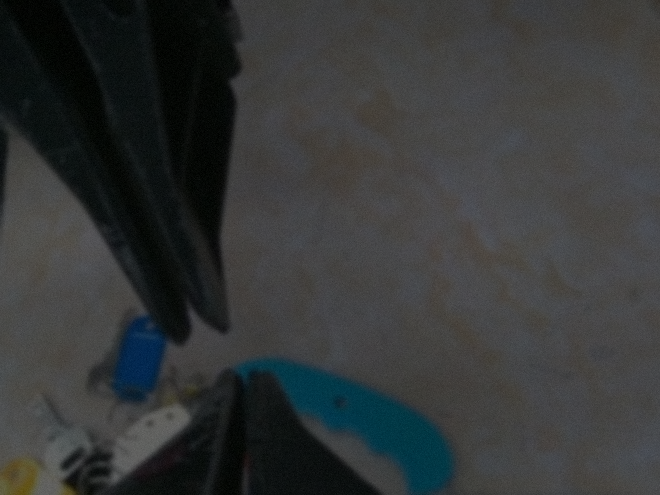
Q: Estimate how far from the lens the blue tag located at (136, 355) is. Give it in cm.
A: 33.8 centimeters
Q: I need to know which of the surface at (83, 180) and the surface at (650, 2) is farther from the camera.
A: The surface at (650, 2)
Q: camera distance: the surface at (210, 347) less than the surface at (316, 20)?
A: Yep
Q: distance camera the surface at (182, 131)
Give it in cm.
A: 15.9 centimeters
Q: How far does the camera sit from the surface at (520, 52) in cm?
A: 43.6 centimeters
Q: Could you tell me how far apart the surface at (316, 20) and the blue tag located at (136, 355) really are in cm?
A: 26.5 centimeters
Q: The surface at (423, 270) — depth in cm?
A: 35.7 centimeters
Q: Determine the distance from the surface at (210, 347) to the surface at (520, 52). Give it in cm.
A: 26.8 centimeters
